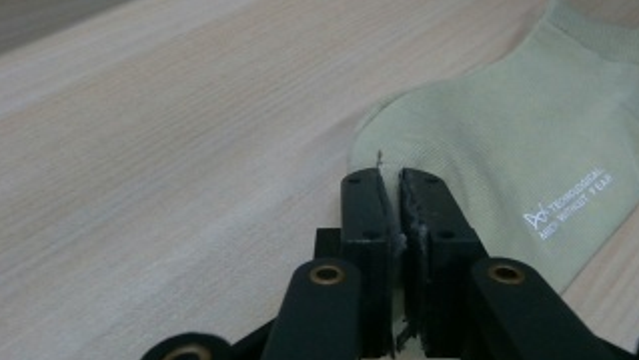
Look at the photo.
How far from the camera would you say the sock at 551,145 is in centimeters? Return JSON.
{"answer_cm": 16.4}

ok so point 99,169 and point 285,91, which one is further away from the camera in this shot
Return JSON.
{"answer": "point 285,91"}

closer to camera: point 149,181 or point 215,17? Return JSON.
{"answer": "point 149,181"}

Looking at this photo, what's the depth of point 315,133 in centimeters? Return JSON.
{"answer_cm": 15.6}

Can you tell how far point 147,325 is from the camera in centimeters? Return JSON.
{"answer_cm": 11.9}

